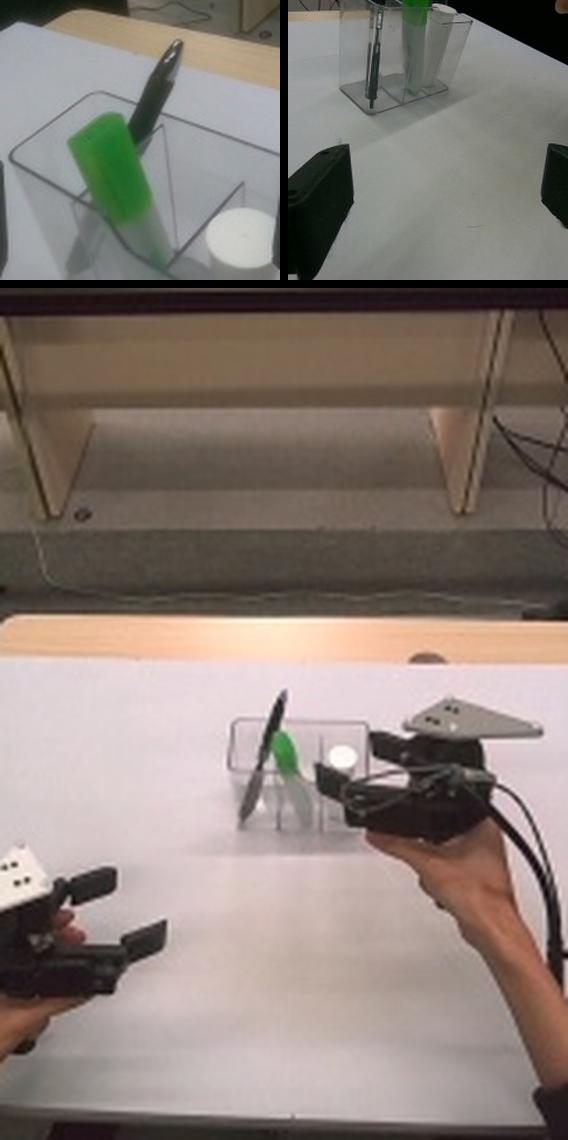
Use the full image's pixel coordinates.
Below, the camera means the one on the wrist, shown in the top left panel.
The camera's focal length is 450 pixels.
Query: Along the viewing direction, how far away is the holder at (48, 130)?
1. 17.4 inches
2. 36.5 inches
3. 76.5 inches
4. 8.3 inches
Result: 4. 8.3 inches
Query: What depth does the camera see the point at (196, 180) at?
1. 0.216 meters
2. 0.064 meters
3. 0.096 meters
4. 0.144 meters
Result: 1. 0.216 meters
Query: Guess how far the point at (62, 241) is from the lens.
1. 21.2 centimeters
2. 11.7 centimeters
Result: 1. 21.2 centimeters
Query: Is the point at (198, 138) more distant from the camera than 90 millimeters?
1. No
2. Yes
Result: 2. Yes
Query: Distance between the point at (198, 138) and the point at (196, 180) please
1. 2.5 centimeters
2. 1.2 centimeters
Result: 1. 2.5 centimeters
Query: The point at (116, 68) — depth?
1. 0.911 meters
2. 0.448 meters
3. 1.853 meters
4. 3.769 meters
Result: 2. 0.448 meters
